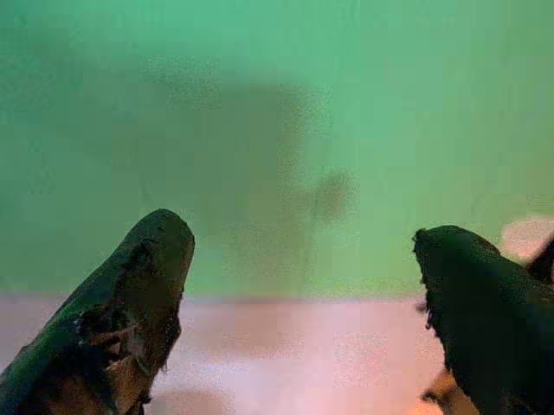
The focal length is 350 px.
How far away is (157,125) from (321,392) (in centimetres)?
40.3

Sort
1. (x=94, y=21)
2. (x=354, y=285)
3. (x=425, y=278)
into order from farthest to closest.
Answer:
(x=354, y=285), (x=94, y=21), (x=425, y=278)

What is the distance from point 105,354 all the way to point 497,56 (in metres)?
0.209

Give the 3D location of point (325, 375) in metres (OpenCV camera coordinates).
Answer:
(0.058, 0.207, 0.420)

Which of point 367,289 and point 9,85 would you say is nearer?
point 9,85

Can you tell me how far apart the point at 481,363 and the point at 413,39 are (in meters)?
0.153

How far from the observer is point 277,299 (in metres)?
0.308

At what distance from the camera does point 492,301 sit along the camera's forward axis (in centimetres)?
6.8

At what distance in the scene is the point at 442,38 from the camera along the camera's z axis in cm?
17.1

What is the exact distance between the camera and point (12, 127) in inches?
7.58

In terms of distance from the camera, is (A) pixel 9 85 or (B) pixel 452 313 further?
(A) pixel 9 85

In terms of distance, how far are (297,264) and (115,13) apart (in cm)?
20.1

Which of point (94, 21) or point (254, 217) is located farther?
point (254, 217)

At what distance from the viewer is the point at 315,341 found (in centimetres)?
36.4

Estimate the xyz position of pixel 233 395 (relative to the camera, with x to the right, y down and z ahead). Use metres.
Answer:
(-0.056, 0.239, 0.435)

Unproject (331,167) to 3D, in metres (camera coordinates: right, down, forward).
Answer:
(0.033, -0.023, 0.218)

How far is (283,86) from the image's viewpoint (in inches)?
7.24

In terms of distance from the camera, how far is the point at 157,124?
7.68 inches

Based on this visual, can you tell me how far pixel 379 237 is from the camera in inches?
10.22

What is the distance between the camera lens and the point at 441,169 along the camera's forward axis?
0.221 metres

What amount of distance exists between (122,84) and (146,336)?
0.152 m

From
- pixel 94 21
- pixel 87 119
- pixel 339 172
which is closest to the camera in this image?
pixel 94 21

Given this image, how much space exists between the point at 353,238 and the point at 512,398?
0.198 metres
